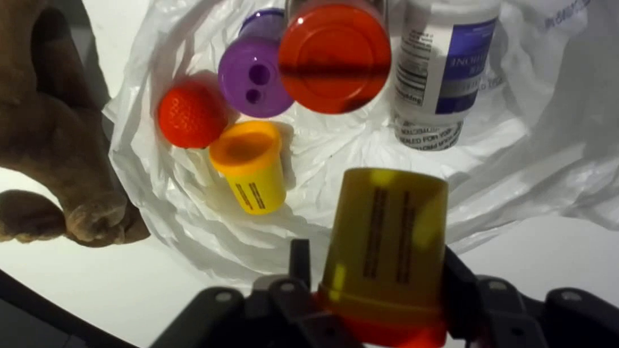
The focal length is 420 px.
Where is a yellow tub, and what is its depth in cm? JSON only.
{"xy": [386, 227], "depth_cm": 13.9}
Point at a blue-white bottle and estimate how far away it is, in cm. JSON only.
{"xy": [445, 68], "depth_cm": 21.6}
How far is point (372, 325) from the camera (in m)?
0.129
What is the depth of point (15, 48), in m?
0.229
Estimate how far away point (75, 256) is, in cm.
44.0
